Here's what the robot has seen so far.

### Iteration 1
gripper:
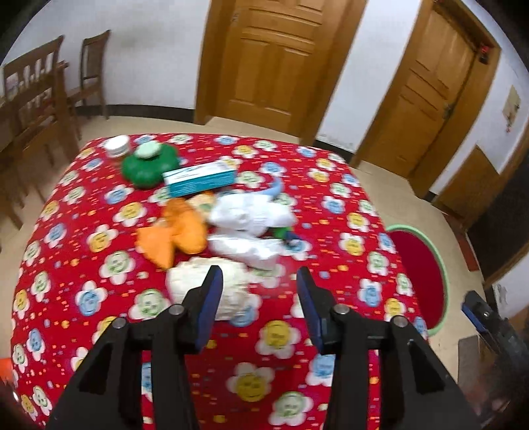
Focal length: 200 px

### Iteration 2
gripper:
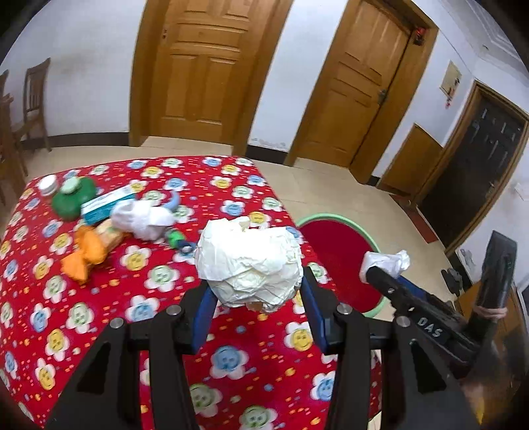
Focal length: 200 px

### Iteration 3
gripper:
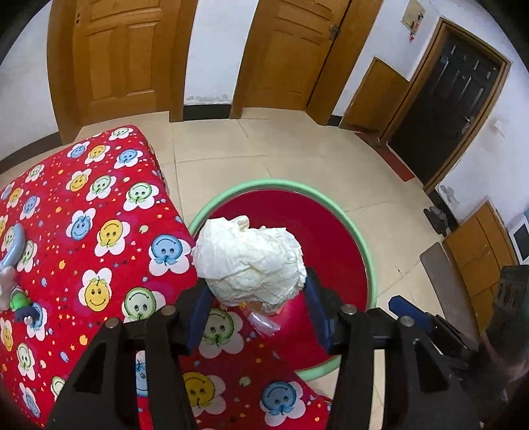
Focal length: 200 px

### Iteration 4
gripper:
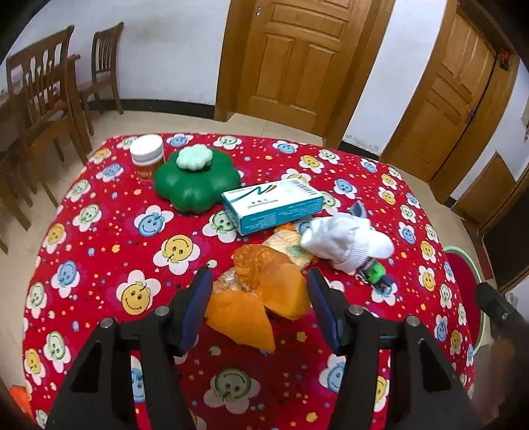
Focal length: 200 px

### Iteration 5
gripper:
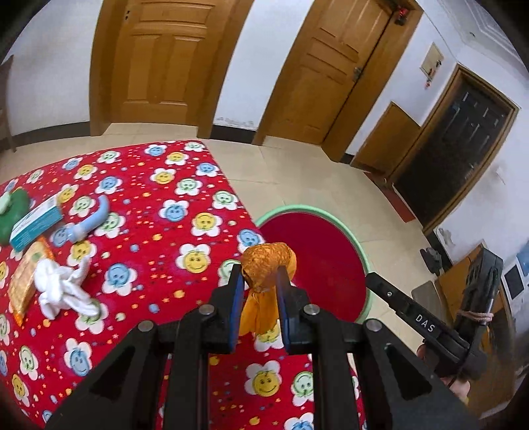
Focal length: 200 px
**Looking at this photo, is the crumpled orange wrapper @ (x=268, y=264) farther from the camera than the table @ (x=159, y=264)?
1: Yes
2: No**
2

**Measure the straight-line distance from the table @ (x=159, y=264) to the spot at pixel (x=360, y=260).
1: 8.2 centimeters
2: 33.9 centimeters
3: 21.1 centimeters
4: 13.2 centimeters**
2

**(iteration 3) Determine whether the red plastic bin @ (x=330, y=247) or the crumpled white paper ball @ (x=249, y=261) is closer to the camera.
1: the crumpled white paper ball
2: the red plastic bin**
1

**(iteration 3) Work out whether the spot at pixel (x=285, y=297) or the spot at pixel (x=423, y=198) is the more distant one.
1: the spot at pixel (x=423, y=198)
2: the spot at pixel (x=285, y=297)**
1

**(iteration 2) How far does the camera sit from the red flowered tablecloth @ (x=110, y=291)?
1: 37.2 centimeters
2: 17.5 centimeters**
2

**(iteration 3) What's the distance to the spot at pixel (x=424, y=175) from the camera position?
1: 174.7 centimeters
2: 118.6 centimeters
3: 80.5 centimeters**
1

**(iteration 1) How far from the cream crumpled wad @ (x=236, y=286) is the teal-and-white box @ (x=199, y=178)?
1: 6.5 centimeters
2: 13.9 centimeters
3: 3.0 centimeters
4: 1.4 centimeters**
2

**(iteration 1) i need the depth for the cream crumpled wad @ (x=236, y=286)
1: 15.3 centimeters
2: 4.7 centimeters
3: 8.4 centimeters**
1

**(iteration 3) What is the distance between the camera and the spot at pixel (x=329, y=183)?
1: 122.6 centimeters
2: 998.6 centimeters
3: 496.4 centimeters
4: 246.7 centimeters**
1

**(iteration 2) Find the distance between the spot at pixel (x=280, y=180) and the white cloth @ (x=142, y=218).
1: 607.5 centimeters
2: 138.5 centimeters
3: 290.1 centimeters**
2

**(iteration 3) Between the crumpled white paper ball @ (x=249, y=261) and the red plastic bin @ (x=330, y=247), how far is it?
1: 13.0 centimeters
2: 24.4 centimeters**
2

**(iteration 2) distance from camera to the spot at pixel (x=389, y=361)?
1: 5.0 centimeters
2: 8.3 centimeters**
1

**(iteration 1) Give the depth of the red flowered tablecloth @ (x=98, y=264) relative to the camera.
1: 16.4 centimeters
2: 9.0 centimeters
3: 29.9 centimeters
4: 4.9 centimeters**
1

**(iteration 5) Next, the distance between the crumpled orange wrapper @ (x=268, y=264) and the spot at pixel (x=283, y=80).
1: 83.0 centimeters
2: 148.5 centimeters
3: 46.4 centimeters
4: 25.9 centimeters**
2

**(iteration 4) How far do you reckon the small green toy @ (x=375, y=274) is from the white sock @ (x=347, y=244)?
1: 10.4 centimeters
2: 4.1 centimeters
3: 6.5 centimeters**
3

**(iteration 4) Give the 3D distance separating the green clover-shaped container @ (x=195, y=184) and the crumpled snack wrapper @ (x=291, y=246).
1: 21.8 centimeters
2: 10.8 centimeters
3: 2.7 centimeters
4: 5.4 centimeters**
2

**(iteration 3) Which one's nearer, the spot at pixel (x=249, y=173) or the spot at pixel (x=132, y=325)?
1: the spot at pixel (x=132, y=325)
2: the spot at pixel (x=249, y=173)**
1

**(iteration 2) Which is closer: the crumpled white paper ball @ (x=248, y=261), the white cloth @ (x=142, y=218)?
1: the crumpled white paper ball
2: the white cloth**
1

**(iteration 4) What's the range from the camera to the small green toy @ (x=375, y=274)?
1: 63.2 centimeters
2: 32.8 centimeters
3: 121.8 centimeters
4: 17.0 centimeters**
4

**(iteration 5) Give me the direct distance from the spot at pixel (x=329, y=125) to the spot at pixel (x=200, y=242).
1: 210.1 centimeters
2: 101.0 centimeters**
1

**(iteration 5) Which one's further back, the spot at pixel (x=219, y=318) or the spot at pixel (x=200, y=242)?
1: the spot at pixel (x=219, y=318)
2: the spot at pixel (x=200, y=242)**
2

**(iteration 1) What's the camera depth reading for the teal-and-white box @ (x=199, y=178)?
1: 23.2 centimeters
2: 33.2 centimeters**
1

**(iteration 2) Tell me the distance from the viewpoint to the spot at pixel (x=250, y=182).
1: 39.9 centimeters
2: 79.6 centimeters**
1

